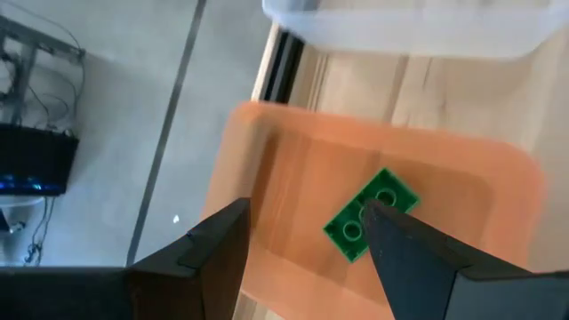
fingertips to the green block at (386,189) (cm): 9.6
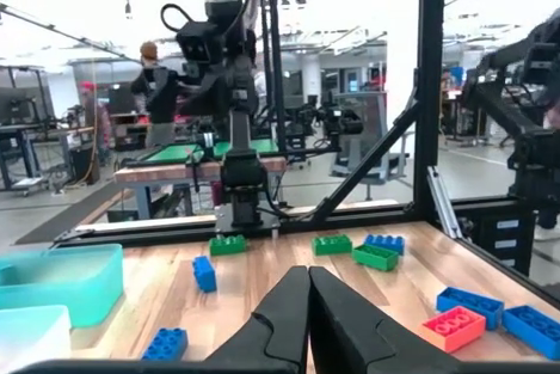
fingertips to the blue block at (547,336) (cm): 36.6
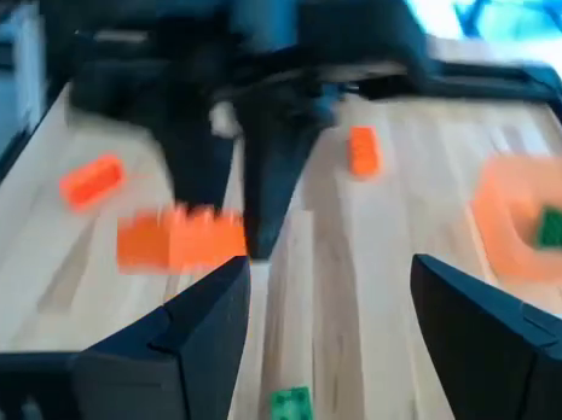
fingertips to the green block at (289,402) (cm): 23.9
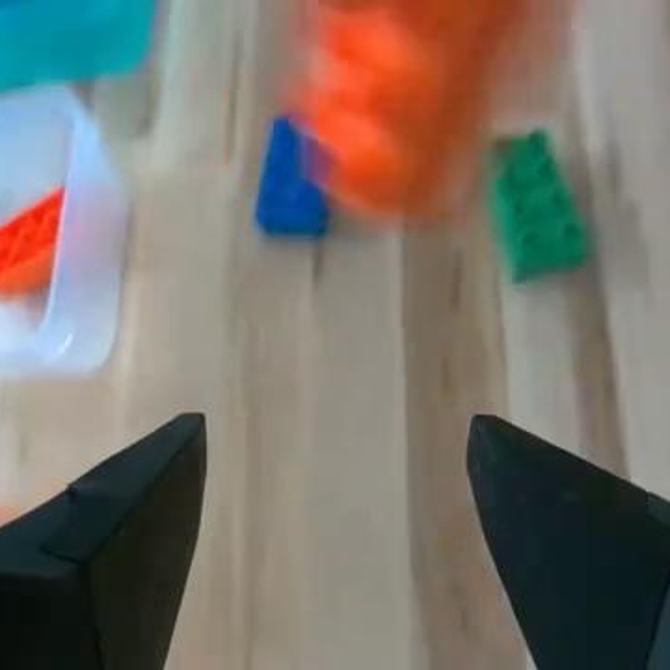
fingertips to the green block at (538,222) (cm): 18.6
